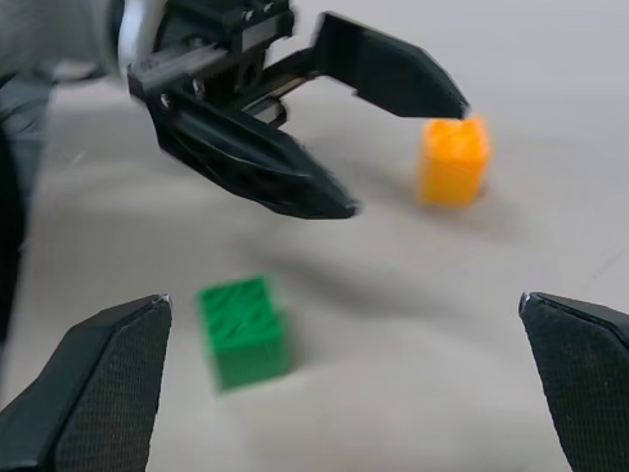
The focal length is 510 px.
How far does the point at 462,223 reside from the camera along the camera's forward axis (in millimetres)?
278

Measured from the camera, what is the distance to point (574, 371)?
3.31 inches

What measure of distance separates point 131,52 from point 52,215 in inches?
4.65

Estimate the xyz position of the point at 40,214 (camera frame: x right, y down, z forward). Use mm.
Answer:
(-150, -12, 273)

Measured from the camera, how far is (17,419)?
58mm

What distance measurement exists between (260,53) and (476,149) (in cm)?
11.8

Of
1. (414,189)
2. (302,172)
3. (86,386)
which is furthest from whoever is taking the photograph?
(414,189)

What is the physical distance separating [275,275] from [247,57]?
0.098m

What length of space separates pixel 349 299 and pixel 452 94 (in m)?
0.102

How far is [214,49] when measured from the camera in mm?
197

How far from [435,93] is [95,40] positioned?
0.147 m

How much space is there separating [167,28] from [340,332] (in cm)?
14.6

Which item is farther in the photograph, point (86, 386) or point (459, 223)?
point (459, 223)

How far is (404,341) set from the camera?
0.224 m

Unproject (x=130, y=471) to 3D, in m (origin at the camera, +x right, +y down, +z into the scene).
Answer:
(-0.028, 0.036, 0.074)

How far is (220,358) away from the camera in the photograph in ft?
0.609

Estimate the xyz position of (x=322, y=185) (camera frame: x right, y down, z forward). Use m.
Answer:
(0.002, -0.016, 0.167)

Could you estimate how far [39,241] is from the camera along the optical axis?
258 mm

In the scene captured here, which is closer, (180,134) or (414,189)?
(180,134)

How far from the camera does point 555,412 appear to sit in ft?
0.295

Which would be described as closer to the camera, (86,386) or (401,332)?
(86,386)

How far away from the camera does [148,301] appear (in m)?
0.093

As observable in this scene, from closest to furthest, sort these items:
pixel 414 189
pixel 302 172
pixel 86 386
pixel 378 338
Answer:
pixel 86 386
pixel 302 172
pixel 378 338
pixel 414 189
